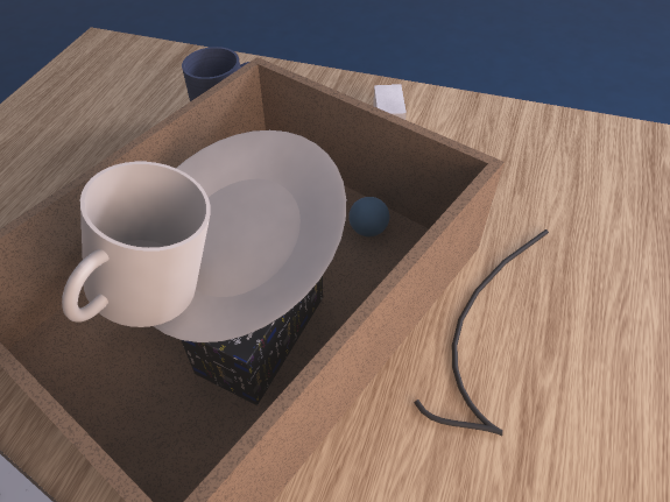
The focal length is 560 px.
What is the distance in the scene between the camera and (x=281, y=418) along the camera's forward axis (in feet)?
1.183

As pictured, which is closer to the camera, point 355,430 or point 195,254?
point 195,254

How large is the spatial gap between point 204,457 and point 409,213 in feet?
1.072

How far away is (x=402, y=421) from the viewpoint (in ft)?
1.582

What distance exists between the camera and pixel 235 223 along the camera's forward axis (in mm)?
492

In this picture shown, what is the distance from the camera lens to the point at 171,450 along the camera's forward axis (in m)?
0.460

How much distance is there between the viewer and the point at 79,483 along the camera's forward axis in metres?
0.444

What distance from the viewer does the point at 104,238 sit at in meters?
0.361

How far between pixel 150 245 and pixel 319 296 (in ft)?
0.550

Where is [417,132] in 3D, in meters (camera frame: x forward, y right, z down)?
(0.539, 0.078, -0.113)

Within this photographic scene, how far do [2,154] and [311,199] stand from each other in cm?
48.9

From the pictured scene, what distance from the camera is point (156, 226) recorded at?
0.470m

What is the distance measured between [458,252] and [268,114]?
0.937 ft

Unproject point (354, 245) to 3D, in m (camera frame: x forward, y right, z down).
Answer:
(0.602, 0.021, -0.006)

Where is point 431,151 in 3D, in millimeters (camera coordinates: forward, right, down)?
(542, 92, -95)

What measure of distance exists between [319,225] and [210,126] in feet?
0.745

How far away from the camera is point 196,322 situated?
44.2cm

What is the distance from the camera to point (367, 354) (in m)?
0.454

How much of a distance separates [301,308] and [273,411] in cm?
15.3
